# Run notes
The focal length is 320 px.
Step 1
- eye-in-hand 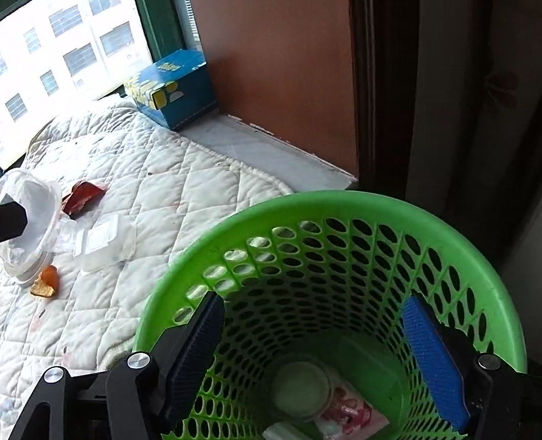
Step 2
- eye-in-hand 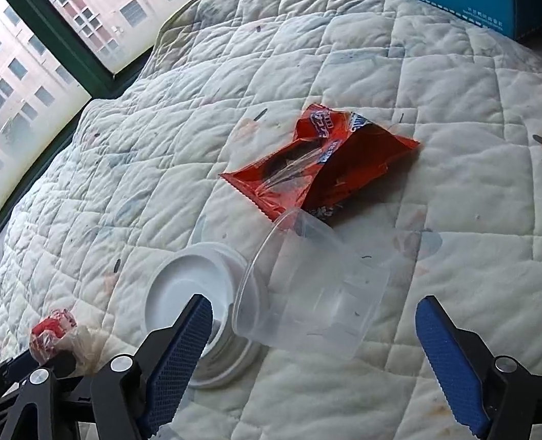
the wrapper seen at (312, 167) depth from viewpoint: 17 centimetres.
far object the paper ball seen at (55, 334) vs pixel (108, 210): Pixel (108, 210).
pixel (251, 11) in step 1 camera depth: 30 centimetres.
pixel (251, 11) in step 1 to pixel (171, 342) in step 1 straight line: 34 centimetres.
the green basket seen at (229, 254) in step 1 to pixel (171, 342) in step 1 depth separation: 19 centimetres.
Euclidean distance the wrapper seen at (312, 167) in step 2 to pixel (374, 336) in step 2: 9 centimetres.
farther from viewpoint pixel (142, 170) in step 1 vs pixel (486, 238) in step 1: Pixel (486, 238) in step 1.
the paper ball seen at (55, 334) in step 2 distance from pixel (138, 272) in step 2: 9 centimetres.
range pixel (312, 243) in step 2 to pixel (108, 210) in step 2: 24 centimetres.
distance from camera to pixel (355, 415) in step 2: 13 centimetres.
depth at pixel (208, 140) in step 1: 48 centimetres.
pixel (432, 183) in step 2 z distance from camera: 16 centimetres.
